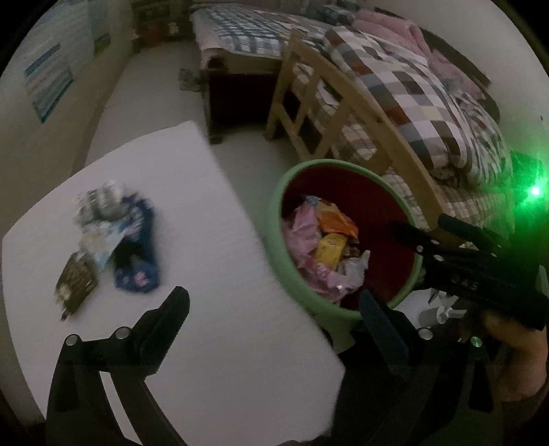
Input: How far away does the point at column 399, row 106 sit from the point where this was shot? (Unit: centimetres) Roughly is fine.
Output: around 40 cm
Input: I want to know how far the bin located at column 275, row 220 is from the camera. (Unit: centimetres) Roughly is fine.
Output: around 24 cm
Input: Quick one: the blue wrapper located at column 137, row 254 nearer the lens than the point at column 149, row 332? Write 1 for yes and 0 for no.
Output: 0
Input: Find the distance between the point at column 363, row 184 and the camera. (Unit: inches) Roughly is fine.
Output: around 13 in
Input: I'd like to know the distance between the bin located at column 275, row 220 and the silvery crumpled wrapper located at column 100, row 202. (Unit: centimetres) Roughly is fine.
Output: around 23 cm
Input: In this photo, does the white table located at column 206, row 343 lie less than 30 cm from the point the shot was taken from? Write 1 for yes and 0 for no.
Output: 1
